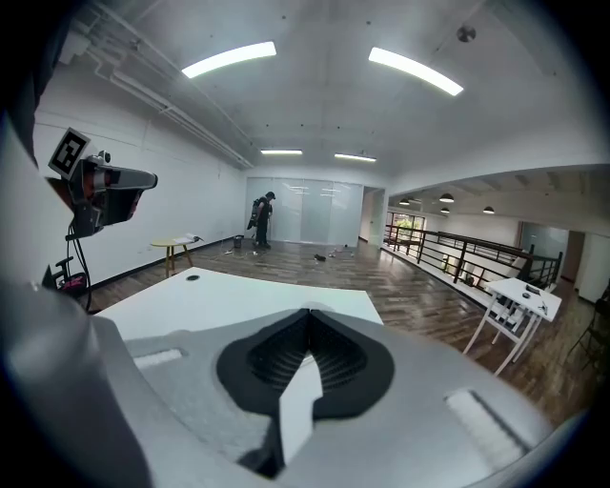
<question>Can you see a person? (yes/no)</question>
<answer>Yes.</answer>
<question>Does the point at (381, 259) or the point at (198, 319) sit farther from the camera?</question>
<answer>point at (381, 259)</answer>
<question>Where in the image do you see any table, and how far from the camera (in feet)? Don't guess: give "can't see it" if it isn't shown.</question>
<answer>(238, 296), 1.5 feet</answer>
<question>The point at (259, 247) is how far from the point at (269, 135)? Give it in feet. Number only.</question>
<answer>10.3</answer>
